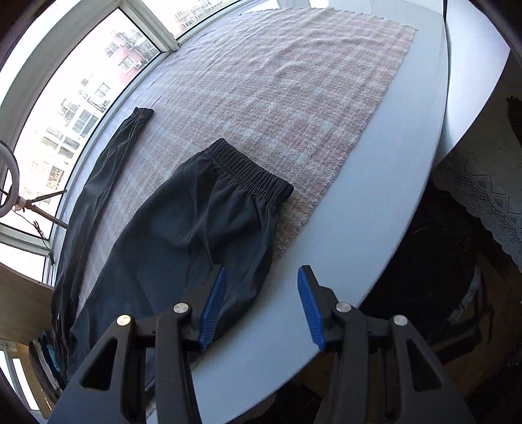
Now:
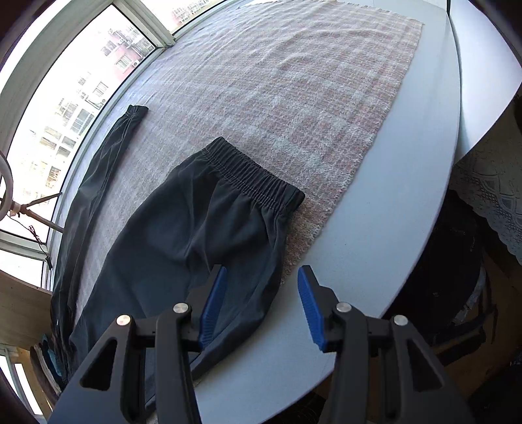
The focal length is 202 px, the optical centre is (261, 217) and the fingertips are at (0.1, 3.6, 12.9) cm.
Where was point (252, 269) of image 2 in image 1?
[246, 252]
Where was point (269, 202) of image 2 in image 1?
[262, 193]
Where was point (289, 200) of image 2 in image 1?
[280, 191]
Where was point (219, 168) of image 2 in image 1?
[220, 165]
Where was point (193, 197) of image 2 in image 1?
[196, 190]
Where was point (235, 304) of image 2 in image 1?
[231, 285]
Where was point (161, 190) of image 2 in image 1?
[167, 185]
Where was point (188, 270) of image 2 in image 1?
[189, 255]
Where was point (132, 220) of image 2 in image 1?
[138, 213]
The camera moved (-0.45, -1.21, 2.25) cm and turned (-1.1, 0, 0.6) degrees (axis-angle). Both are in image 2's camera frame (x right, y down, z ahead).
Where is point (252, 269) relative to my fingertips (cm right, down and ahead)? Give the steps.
Same point in image 1: (246, 252)
Lens distortion: small
Corrected for the turn = (246, 252) rotated by (1.1, 0, -0.6) degrees = (246, 248)
Shift in y = 248 - 269 = -21 px
Pixels from centre = 248 - 217 = 31 px
Depth = (focal length * move down - pixels from centre * move ahead) / shift = (202 * (-1.21) - 31 * 2.25) / (-21) = (-244.42 - 69.75) / (-21) = -314.17 / (-21) = 15.0 cm
Right of the camera = (x - centre x) * depth / focal length = (252 - 261) * 15.0 / 202 = -0.7 cm
Down from the camera = (y - centre y) * depth / focal length = (269 - 217) * 15.0 / 202 = 3.9 cm
From the fingertips = (right, down, depth) - fingertips = (-0.7, 3.9, 15.0) - (0.1, 3.6, 12.9) = (-0.8, 0.3, 2.1) cm
Would the fingertips close on that exact spot? no
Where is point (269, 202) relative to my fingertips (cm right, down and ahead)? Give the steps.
Same point in image 1: (262, 193)
Lens distortion: small
Corrected for the turn = (262, 193) rotated by (1.1, 0, -0.6) degrees = (262, 189)
Shift in y = 189 - 202 = -13 px
Pixels from centre = 189 - 217 = -28 px
Depth = (focal length * move down - pixels from centre * move ahead) / shift = (202 * (-1.21) - (-28) * 2.25) / (-13) = (-244.42 - (-63)) / (-13) = -181.42 / (-13) = 14.0 cm
Right of the camera = (x - centre x) * depth / focal length = (269 - 261) * 14.0 / 202 = 0.6 cm
Down from the camera = (y - centre y) * depth / focal length = (202 - 217) * 14.0 / 202 = -1.0 cm
From the fingertips = (right, down, depth) - fingertips = (0.6, -1.0, 14.0) - (0.1, 3.6, 12.9) = (0.5, -4.6, 1.1) cm
Would the fingertips close on that exact spot? no
